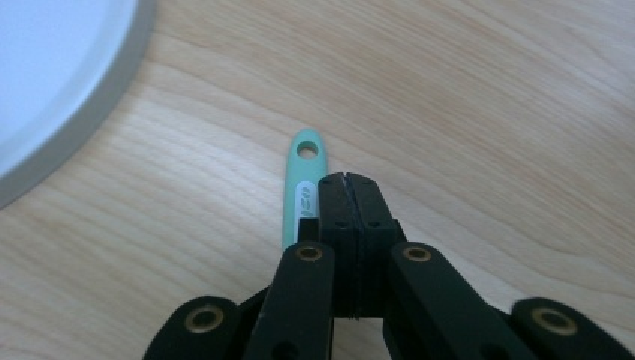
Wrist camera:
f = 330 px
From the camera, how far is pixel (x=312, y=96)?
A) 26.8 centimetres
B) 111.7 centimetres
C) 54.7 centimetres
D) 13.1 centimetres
D
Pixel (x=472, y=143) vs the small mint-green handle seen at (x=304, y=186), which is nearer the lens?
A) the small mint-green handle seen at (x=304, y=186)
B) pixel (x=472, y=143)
A
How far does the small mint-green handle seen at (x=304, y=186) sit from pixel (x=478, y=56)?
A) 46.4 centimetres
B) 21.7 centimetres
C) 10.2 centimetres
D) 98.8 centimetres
C
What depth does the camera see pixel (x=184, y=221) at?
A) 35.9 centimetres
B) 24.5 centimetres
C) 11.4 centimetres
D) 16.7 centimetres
C
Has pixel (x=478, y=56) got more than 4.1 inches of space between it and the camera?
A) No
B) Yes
B
